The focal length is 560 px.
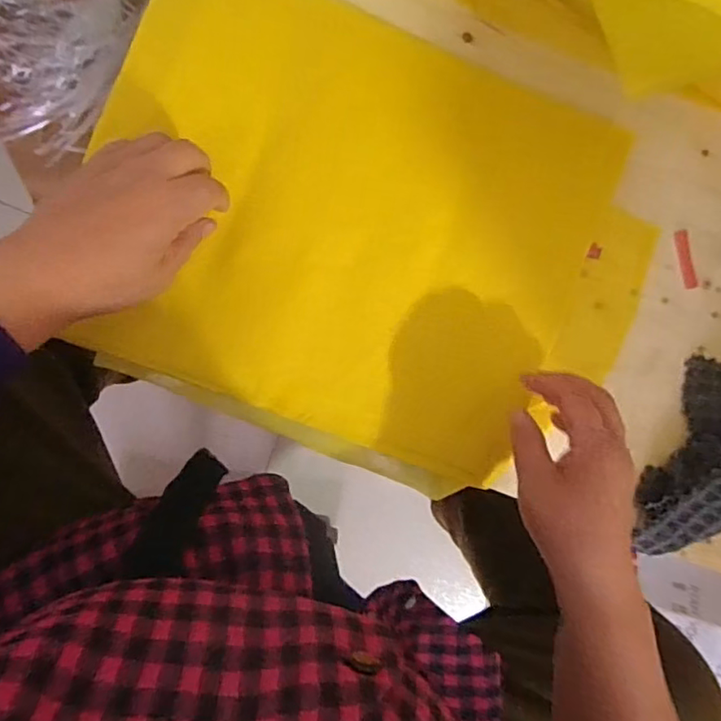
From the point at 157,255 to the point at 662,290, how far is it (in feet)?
1.28

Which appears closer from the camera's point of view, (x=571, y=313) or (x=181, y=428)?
(x=571, y=313)

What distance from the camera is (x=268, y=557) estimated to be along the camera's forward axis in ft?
1.16

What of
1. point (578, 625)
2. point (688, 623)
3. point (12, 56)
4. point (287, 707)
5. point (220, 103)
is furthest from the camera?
point (688, 623)

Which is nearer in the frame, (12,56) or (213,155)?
(213,155)

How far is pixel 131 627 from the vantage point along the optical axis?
23.6cm

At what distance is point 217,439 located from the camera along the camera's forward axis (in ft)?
2.62

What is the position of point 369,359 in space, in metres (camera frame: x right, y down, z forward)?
(0.006, -0.001, 0.414)

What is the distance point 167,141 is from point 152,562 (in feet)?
0.83

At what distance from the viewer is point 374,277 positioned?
0.41 metres

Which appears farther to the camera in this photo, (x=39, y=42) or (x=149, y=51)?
(x=39, y=42)

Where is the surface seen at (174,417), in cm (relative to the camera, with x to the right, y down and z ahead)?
(-26.8, 8.1, 79.1)

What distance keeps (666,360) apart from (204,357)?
1.194 ft

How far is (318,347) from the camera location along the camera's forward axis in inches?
15.91

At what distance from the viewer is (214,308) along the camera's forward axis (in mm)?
388

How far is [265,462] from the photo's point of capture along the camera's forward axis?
811 mm

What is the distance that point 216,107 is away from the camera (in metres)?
0.37

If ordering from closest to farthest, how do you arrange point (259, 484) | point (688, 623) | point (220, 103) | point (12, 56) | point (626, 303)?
point (220, 103)
point (259, 484)
point (626, 303)
point (12, 56)
point (688, 623)

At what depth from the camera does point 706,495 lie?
455 mm

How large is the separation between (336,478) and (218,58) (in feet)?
2.04

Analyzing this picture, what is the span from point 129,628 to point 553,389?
0.917ft

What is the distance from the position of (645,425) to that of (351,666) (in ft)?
1.09

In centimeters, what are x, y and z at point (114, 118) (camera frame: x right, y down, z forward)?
(-16.3, -16.0, 35.3)
